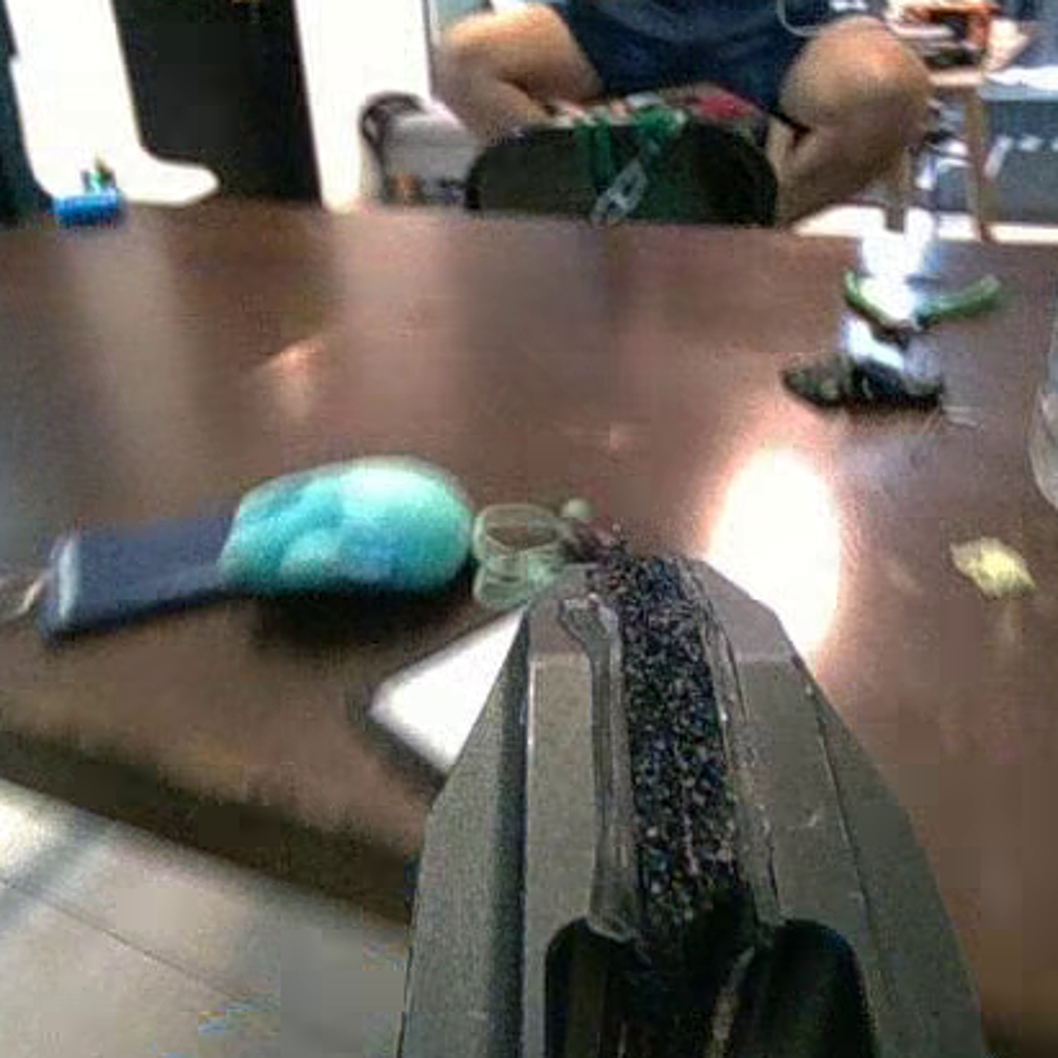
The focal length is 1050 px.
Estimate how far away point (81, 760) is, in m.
0.32
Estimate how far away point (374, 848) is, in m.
0.28
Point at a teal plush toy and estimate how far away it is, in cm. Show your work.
Pixel: (369, 526)
Opposite edges: (232, 528), (468, 523)
Apparent size = √((468 − 232)² + (528 − 523)²) = 236 px
Physical size ≈ 8.3 cm
Distance from the camera = focal length × physical size / apparent size = 1050 × 8.3 / 236 = 36.9 cm
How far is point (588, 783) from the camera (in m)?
0.07
